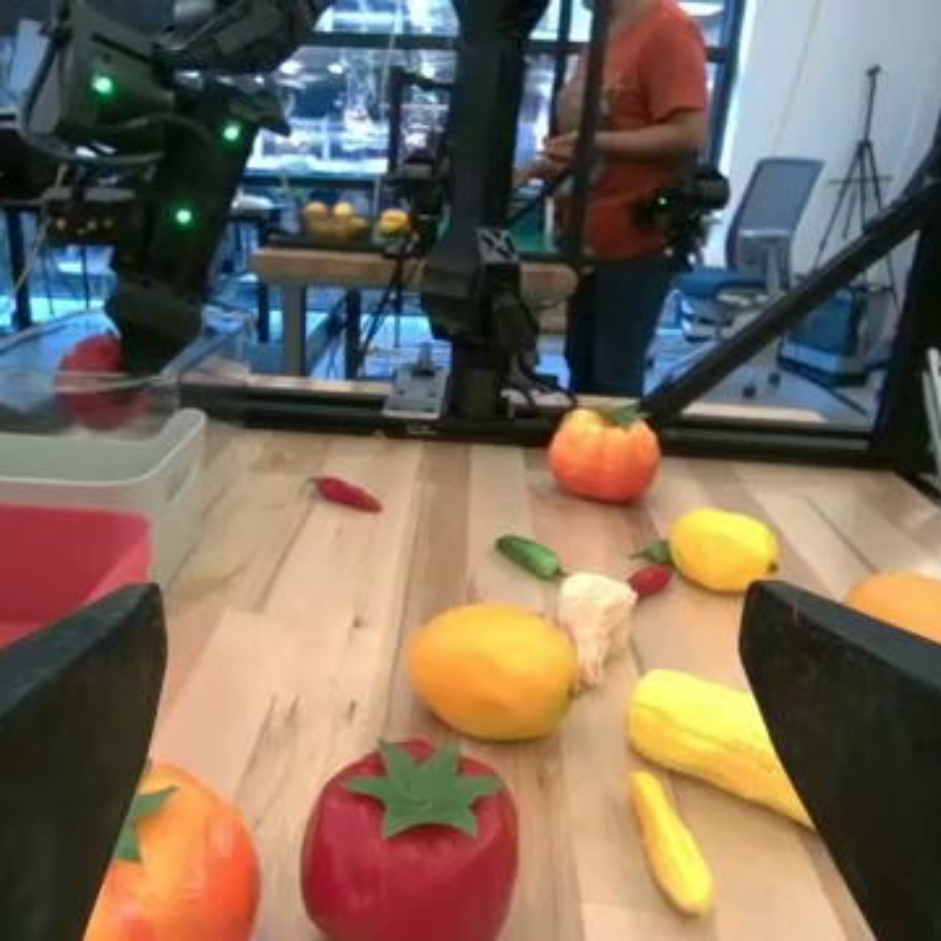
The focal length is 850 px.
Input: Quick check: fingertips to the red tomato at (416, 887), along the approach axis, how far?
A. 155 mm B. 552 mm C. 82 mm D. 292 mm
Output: C
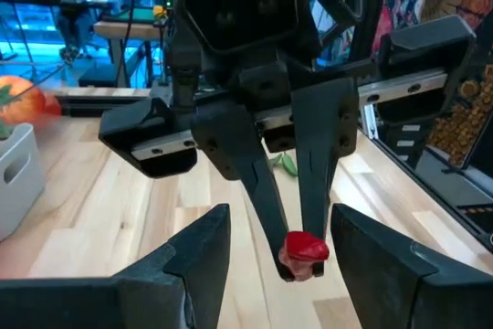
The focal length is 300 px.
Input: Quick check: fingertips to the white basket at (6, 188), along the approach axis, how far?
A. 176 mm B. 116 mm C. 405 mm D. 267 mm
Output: A
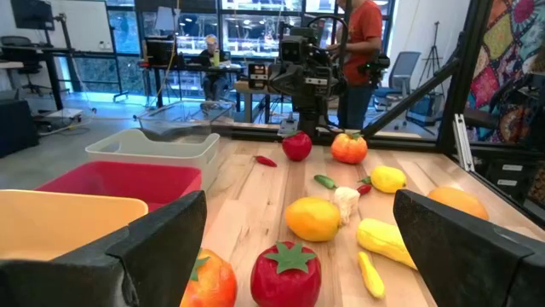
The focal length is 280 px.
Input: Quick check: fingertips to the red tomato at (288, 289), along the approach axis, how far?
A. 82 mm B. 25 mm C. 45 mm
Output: A
